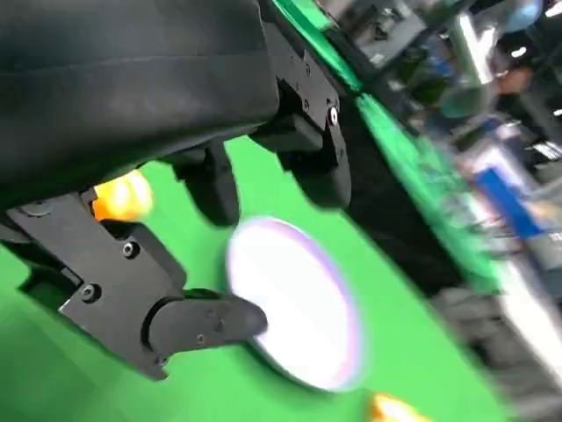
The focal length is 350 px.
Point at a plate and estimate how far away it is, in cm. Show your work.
Location: (294, 300)
Edges: (259, 217), (332, 391)
Apparent span = √((332 - 259)² + (391 - 217)²) = 189 px
Actual span ≈ 19.6 cm
Depth = focal length · actual span / apparent span = 350 · 19.6 / 189 = 36.3 cm
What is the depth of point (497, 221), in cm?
100.8
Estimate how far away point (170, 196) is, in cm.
34.5
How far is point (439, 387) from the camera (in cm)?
51.6
